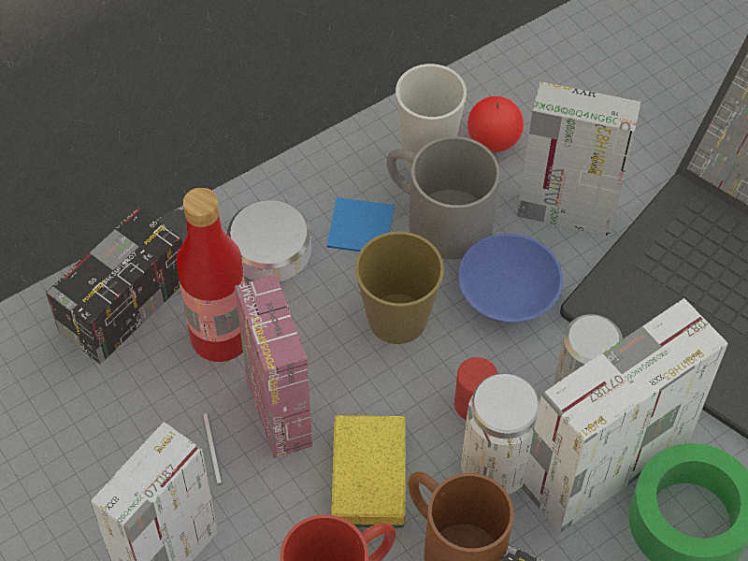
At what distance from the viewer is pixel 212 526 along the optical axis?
1426 mm

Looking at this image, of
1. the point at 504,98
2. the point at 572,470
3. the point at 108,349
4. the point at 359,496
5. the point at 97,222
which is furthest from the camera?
the point at 97,222

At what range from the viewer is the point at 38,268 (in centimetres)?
198.8

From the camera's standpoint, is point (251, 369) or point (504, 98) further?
point (504, 98)

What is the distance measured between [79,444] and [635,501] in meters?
0.524

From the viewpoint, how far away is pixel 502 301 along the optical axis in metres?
1.577

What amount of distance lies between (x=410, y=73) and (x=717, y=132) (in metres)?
0.323

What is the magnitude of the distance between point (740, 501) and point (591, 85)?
52.9cm

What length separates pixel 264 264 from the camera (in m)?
1.563

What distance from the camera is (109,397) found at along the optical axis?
1.520 metres

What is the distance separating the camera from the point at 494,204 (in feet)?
5.148

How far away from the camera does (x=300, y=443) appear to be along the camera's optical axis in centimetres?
147.9

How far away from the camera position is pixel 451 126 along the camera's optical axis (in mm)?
1585

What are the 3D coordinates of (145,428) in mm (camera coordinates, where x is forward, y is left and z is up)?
(1503, 219, -142)

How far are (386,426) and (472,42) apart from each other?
873 millimetres

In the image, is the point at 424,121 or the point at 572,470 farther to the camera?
the point at 424,121

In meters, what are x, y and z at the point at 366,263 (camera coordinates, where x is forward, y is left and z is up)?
(1.517, 0.008, 0.017)
